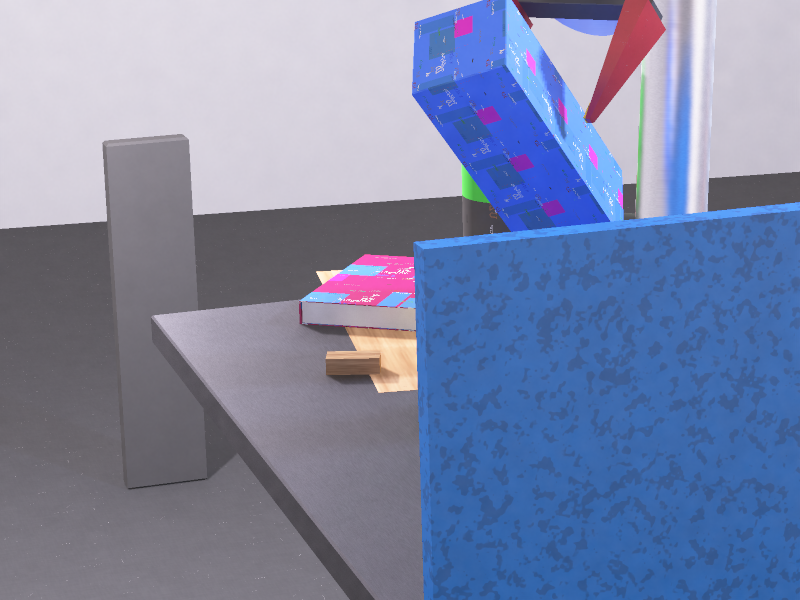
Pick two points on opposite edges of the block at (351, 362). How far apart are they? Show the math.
True span ≈ 4.9 cm
Opposite edges: (326, 363), (380, 362)
Span in the image = √((380 - 326)² + (363 - 362)²) = 54 px
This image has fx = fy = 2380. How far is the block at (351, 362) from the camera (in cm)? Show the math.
Distance = focal length · true span / span in the image = 2380 · 4.9 / 54 = 216.0 cm
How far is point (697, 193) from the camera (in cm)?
199.8
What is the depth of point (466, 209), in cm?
215.1
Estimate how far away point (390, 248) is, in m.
5.424
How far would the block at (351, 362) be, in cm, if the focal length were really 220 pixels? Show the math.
Distance = focal length · true span / span in the image = 220 · 4.9 / 54 = 20.0 cm
